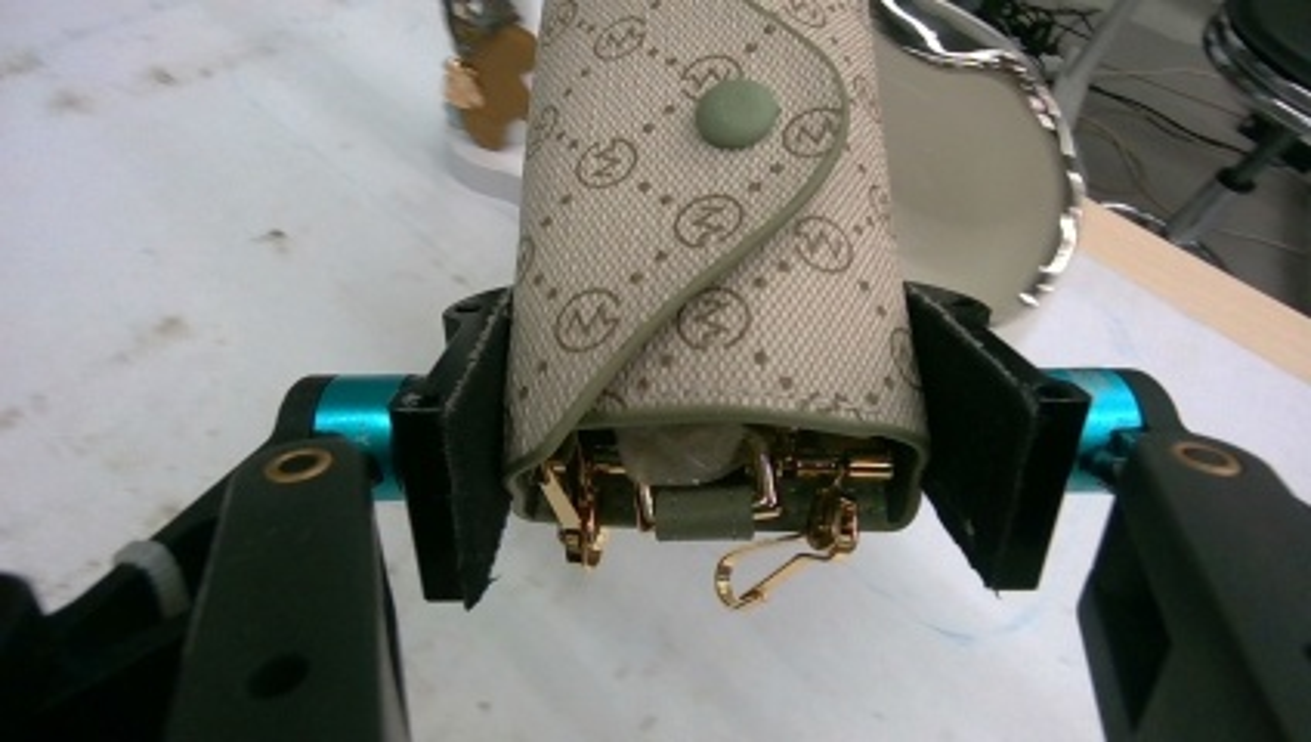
true width of the green snap button @ (x=734, y=106) (mm):
11
